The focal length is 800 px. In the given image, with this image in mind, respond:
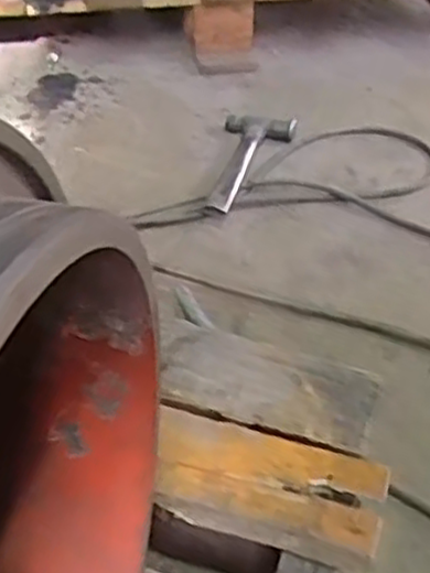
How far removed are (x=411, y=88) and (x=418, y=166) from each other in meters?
0.188

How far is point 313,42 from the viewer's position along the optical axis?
124.2 cm

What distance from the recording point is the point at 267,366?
2.003ft

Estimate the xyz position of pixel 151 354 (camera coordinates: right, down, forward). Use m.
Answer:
(-0.027, 0.028, 0.340)

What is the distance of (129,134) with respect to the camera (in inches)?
40.25

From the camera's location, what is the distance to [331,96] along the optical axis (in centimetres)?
113.0

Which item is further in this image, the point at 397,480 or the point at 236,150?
the point at 236,150

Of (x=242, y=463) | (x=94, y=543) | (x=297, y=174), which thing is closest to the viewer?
(x=94, y=543)

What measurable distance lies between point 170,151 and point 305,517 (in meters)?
0.588

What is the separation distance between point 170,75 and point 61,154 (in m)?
0.247

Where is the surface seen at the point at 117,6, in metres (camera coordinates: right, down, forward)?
(-0.139, -0.402, 1.108)

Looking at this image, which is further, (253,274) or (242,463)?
(253,274)

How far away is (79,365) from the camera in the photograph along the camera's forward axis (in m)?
0.351

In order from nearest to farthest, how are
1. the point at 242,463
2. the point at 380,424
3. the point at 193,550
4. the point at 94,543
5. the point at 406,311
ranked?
the point at 94,543 → the point at 242,463 → the point at 193,550 → the point at 380,424 → the point at 406,311

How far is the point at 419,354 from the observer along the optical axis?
0.761m

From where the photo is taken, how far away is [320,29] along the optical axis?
1300 millimetres

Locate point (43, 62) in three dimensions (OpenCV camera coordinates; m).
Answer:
(-0.255, -0.335, 1.158)

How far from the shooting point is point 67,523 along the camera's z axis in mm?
390

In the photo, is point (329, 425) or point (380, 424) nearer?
point (329, 425)

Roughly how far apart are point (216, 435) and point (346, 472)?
90 millimetres

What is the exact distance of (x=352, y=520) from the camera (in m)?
0.516

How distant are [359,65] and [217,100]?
0.738 ft

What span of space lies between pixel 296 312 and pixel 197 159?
0.274 meters
